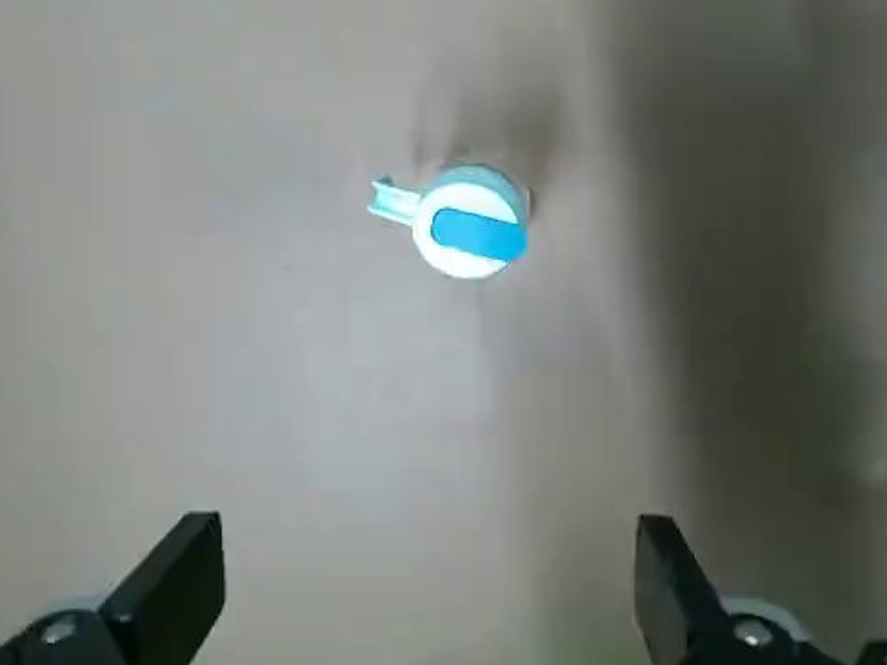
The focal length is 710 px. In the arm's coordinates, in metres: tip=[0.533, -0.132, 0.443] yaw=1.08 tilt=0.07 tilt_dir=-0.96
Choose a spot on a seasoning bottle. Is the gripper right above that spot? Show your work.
Seasoning bottle: at (468, 220)
Going straight down, the gripper lands at: (488, 258)
Error right in the picture: about -0.006 m
Error up in the picture: about 0.048 m
Picture right, in the arm's axes = (cos(yaw), sin(yaw)) = (cos(1.08), sin(1.08)) = (0.471, 0.882)
Picture up, in the arm's axes = (-sin(yaw), cos(yaw)) = (-0.882, 0.471)
Move = error right * picture right + error up * picture up = -0.006 * (0.471, 0.882) + 0.048 * (-0.882, 0.471) = (-0.045, 0.017) m
New position = tip + move = (0.533, -0.132) + (-0.045, 0.017) = (0.488, -0.115) m
Distance to move = sqrt((-0.045)^2 + 0.017^2) = 0.048 m
Lined up (within 0.02 m)? 0.048 >= 0.02, so no
